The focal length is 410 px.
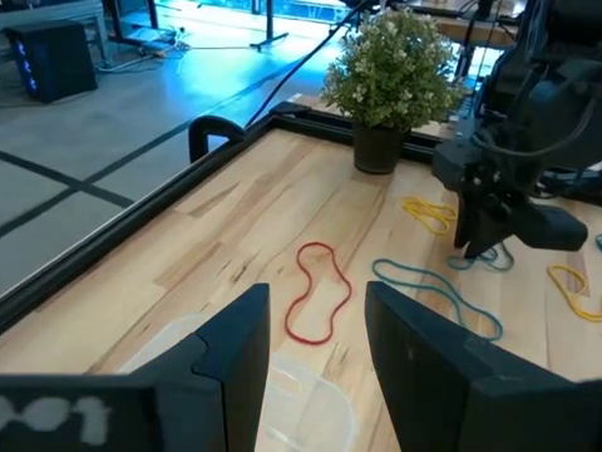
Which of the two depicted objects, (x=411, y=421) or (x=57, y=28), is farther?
(x=57, y=28)

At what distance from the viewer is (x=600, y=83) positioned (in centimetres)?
29.9

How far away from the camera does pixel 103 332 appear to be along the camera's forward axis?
0.362 metres

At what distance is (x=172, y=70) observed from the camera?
387.4 cm

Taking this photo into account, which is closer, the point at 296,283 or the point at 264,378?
the point at 264,378

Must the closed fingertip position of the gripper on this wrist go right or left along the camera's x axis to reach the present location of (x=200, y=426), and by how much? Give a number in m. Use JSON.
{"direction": "left", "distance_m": 0.017}

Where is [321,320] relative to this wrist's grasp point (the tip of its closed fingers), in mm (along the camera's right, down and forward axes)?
(14, 71, 282)

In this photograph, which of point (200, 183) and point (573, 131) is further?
point (200, 183)

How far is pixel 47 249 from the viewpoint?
1.747 meters

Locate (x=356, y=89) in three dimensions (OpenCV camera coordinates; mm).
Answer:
(70, -173, 521)

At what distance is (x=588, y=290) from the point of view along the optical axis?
45.2 cm

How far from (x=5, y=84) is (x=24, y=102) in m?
0.540

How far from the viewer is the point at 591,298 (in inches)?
17.46

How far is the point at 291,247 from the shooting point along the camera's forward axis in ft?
1.570

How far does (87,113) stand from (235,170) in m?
2.906

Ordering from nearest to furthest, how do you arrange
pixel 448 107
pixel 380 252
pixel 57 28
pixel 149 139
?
pixel 380 252 < pixel 448 107 < pixel 149 139 < pixel 57 28

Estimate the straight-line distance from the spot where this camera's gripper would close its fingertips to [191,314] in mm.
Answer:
305

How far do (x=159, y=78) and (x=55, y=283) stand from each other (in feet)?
12.269

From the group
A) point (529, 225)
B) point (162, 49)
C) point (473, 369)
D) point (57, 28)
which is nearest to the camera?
point (473, 369)

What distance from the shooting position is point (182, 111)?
10.253 ft

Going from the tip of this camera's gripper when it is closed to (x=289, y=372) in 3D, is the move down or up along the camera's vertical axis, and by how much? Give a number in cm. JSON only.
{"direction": "down", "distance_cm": 10.4}

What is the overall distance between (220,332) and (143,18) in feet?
20.001

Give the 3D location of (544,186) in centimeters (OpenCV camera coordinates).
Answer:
(36.5, -5.9, 62.0)

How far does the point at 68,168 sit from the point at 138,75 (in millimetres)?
1764

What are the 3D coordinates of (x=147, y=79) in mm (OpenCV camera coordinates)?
(-1401, -1330, 3643)

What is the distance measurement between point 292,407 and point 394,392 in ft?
0.842

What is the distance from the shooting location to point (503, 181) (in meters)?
0.396
